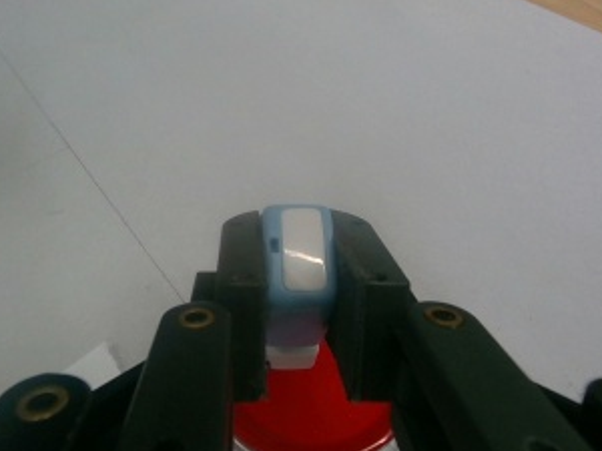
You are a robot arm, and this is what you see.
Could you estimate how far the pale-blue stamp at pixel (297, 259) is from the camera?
3.6 in
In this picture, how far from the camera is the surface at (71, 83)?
9.2 in
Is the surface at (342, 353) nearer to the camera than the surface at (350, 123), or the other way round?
The surface at (342, 353)
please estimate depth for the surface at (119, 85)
9.2 in
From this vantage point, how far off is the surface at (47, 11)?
10.7 in
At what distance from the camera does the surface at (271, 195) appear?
7.8 in
